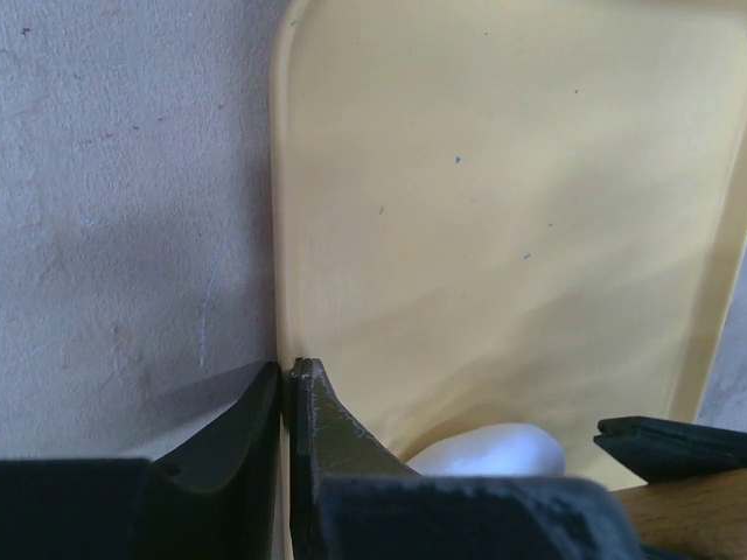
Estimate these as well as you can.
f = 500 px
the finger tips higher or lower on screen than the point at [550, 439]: higher
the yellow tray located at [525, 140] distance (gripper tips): 10.5 cm
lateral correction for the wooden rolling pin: right 10.6 cm
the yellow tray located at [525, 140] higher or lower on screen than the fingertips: higher
